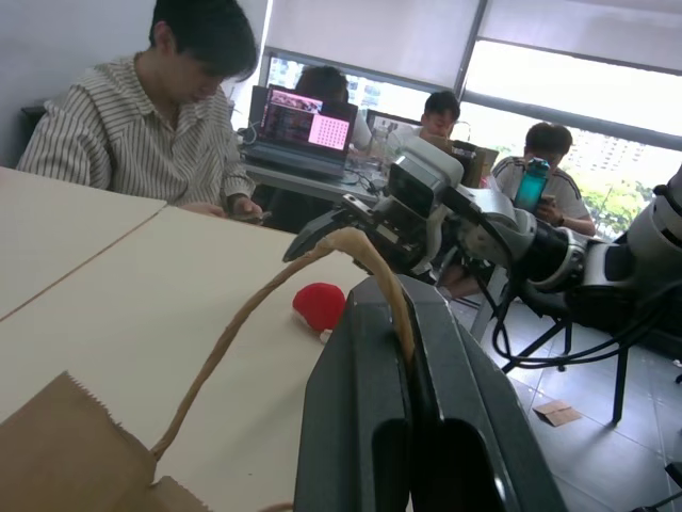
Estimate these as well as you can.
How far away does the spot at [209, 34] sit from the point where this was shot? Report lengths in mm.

817 mm.

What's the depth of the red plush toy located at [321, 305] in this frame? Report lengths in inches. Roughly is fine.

About 18 in.

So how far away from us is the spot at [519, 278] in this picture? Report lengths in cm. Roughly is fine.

Its depth is about 41 cm.

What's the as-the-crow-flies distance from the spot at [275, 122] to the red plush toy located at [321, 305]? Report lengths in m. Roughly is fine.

That's roughly 0.96 m.

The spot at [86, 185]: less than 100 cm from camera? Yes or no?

yes

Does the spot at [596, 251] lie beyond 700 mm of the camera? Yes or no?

no

